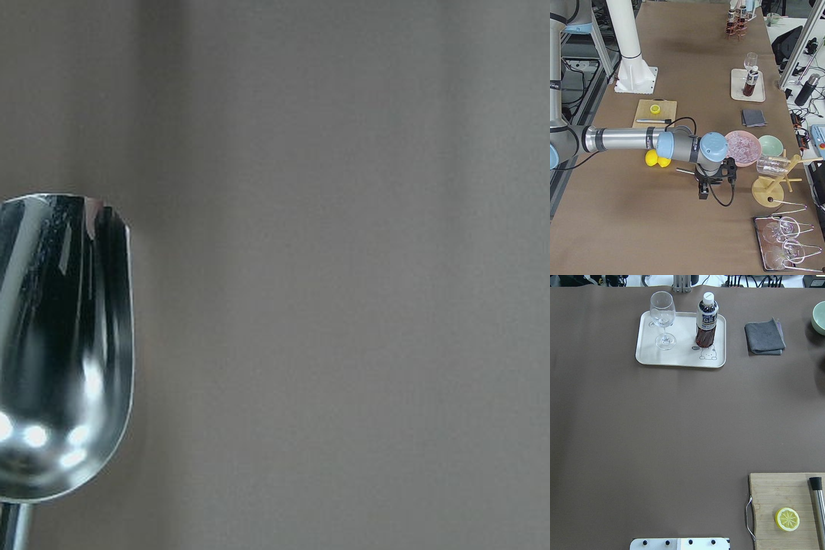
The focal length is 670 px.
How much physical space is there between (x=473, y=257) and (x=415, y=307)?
0.039 metres

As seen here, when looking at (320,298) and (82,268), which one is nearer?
(82,268)

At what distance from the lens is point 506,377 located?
352mm

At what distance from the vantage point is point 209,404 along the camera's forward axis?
0.349 meters

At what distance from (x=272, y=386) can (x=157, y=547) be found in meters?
0.107

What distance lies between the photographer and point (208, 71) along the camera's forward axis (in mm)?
343

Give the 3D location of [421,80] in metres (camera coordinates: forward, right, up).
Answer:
(0.346, 0.073, 0.097)

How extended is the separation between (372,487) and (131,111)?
0.232 m

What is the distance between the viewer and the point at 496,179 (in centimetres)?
34.8

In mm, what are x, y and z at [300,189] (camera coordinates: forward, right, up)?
(346, 13, 43)

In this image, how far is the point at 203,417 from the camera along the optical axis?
349 millimetres

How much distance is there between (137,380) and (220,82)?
0.160 m

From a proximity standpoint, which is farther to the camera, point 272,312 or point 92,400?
point 272,312

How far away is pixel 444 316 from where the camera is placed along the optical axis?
350 mm

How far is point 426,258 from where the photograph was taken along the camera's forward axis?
0.349m

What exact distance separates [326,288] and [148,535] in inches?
6.36

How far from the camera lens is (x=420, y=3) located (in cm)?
34.5

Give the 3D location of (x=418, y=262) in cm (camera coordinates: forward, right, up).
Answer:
(34.9, 7.3, 0.6)

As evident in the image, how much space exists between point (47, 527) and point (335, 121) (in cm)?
26.1

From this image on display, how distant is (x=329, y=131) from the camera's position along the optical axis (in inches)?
13.61

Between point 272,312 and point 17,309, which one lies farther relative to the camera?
point 272,312
